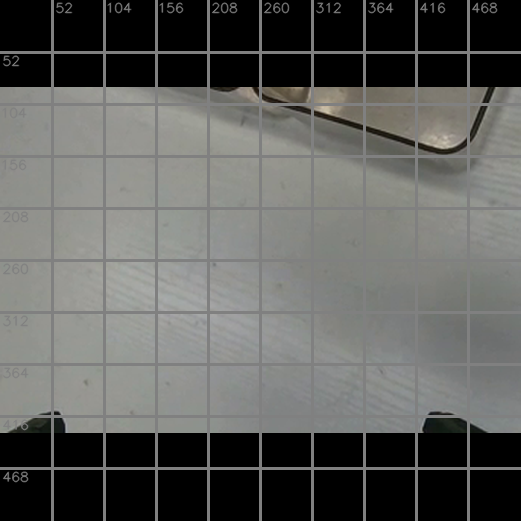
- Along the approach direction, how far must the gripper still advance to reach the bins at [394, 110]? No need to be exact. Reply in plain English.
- Approx. 0.15 m.
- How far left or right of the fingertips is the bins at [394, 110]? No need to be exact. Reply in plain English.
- Roughly 0.06 m to the right.
